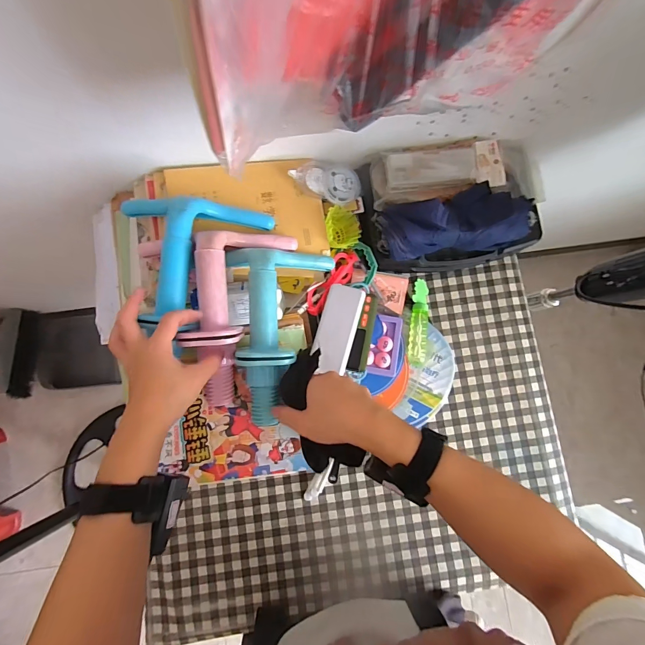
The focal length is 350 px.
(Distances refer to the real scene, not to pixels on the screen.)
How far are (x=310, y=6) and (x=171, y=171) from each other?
13.39 inches

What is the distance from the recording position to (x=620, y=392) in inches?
49.09

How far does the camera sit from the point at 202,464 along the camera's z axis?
1.443 feet

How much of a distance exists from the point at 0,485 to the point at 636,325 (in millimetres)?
2176

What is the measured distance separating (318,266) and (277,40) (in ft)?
0.947

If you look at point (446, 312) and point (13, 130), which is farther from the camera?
point (13, 130)

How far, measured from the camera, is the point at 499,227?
49.2cm

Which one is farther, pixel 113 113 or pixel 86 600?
pixel 113 113

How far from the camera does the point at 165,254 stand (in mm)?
420

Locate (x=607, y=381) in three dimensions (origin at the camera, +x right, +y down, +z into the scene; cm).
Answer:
(102.5, 21.2, 126.4)

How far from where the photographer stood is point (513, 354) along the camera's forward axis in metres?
0.573

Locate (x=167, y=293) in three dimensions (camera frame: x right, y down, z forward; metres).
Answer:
(-0.185, -0.034, 0.420)

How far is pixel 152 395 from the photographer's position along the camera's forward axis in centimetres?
32.4

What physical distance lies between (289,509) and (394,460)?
0.296 meters

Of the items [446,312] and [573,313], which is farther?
[573,313]

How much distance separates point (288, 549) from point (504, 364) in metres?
0.442

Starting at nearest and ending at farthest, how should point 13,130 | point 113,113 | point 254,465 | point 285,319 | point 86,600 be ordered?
point 86,600 → point 254,465 → point 285,319 → point 13,130 → point 113,113

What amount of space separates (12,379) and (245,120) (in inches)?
43.85

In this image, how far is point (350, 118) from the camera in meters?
0.281

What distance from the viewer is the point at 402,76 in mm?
250

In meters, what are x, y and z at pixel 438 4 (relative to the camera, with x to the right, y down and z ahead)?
(0.071, -0.194, 0.214)

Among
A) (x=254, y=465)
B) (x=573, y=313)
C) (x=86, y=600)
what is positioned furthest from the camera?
(x=573, y=313)

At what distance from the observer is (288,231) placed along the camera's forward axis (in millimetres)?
507
